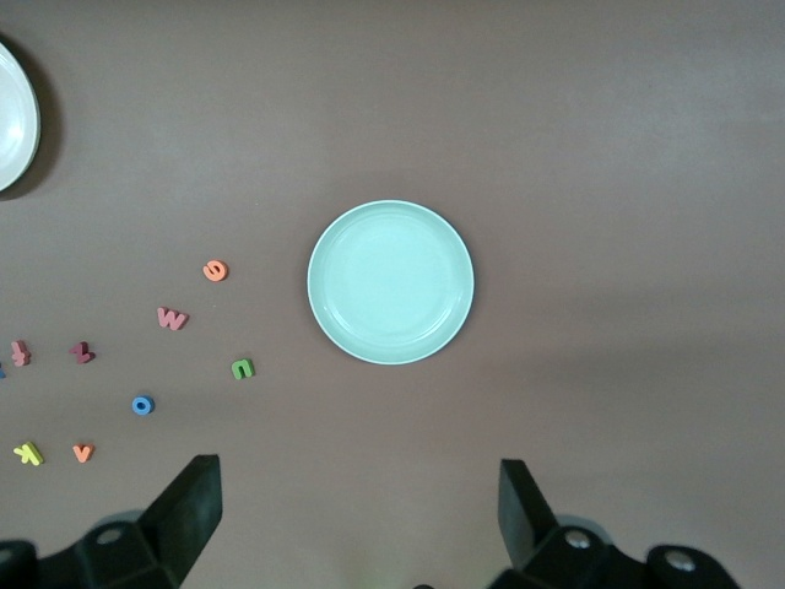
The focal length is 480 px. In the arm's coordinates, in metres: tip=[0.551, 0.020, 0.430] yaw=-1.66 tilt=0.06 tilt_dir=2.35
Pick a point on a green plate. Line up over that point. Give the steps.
Green plate: pixel (389, 282)
Going straight down, the gripper lands at: (397, 288)
Gap right in the picture ≈ -0.010 m
Gap up in the picture ≈ 0.007 m
Picture right, in the arm's axes = (cos(yaw), sin(yaw)) = (cos(-1.66), sin(-1.66)) = (-0.089, -0.996)
Picture up, in the arm's axes = (-sin(yaw), cos(yaw)) = (0.996, -0.089)
Move = gap right · picture right + gap up · picture up = -0.010 · (-0.089, -0.996) + 0.007 · (0.996, -0.089) = (0.008, 0.009) m
New position = tip + move = (0.551, 0.020) + (0.008, 0.009) = (0.559, 0.029) m
Length of the move = √(0.008² + 0.009²) = 0.012 m
Lined up before moving (within 0.02 m)? 0.012 < 0.02, so yes
